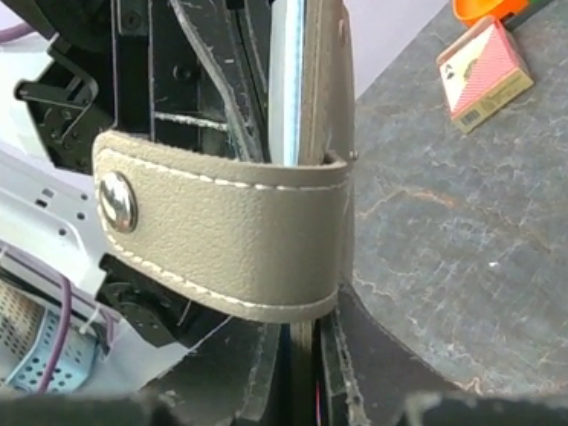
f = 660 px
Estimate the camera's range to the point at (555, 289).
35.9 cm
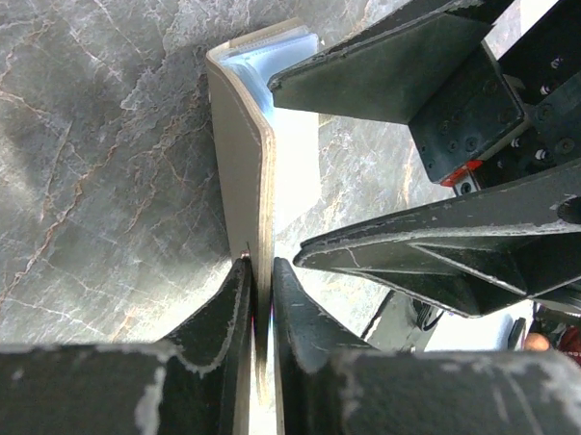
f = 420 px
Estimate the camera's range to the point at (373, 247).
13.2 cm
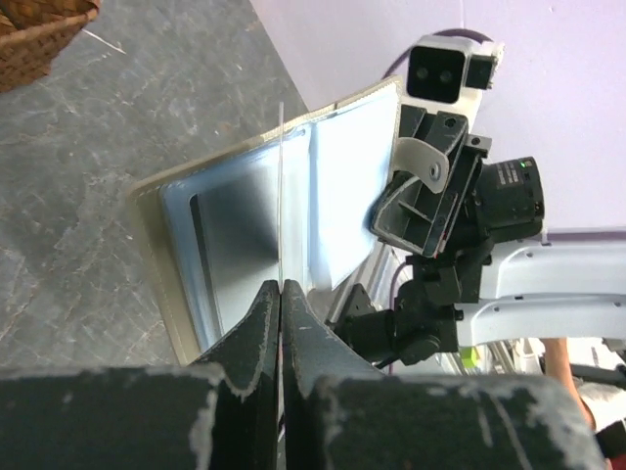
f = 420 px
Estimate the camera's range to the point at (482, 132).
68.2 cm
